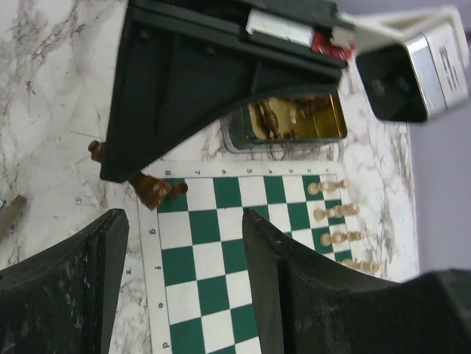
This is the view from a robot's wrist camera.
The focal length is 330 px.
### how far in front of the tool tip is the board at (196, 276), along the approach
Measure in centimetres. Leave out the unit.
6.1

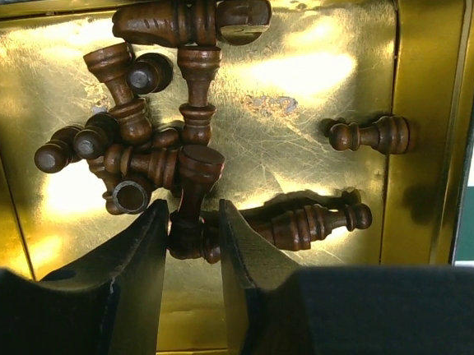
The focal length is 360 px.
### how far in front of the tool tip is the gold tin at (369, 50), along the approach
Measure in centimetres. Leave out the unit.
4.2

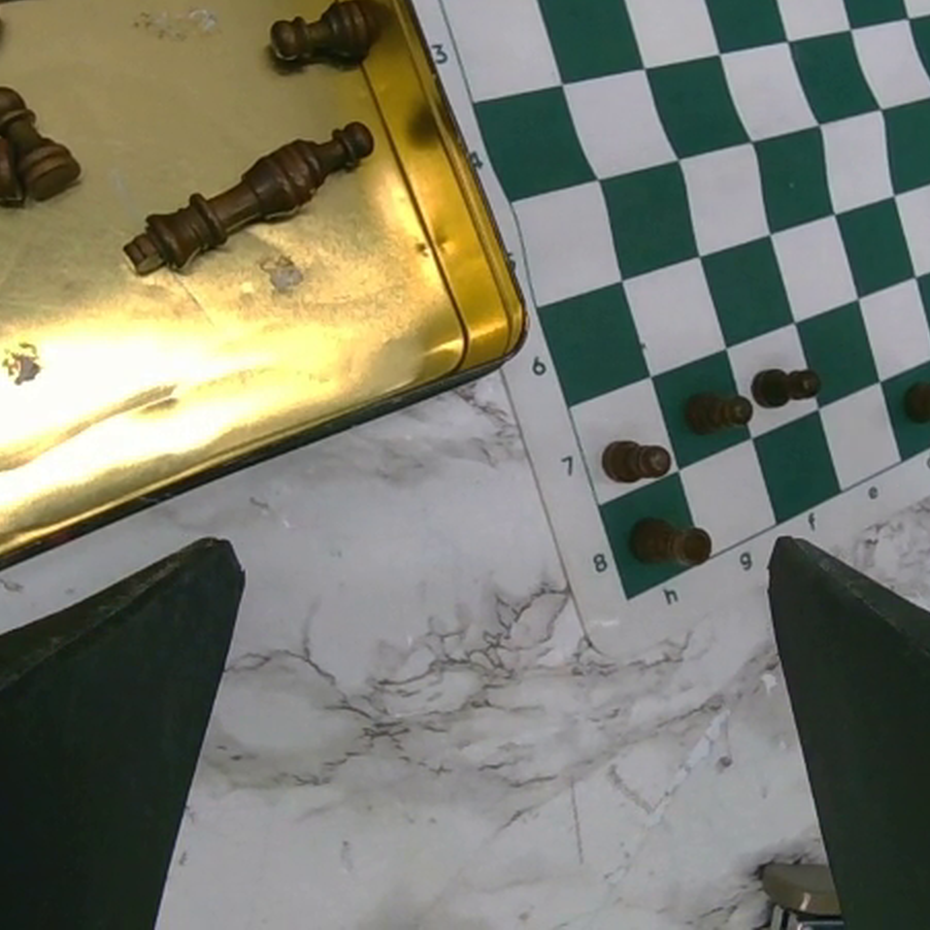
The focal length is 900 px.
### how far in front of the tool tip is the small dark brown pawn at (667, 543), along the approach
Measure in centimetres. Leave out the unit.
9.3

